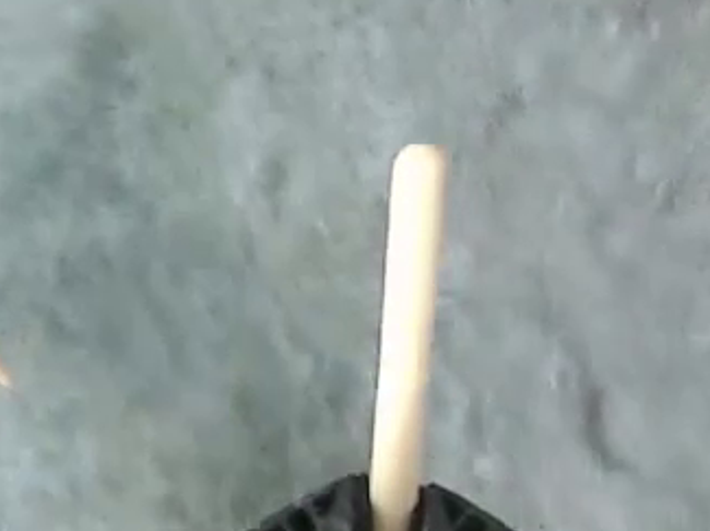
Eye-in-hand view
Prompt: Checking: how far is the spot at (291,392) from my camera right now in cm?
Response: 29 cm

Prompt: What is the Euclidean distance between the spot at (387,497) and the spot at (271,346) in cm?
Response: 17 cm

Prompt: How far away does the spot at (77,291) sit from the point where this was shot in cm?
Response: 32 cm

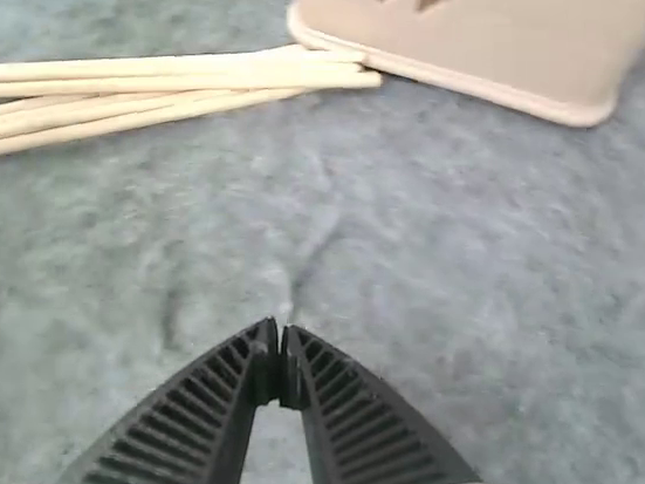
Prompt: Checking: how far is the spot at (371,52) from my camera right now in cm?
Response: 24 cm

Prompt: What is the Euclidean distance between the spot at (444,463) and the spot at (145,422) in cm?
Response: 5 cm

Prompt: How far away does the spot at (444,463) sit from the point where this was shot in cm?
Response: 9 cm

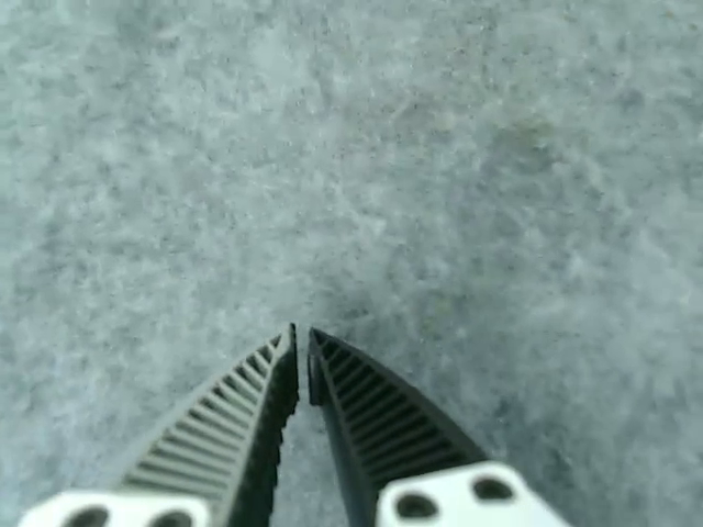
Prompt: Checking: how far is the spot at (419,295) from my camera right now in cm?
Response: 16 cm

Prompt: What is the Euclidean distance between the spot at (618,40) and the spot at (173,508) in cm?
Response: 19 cm

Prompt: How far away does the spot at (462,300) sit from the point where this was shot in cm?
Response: 16 cm

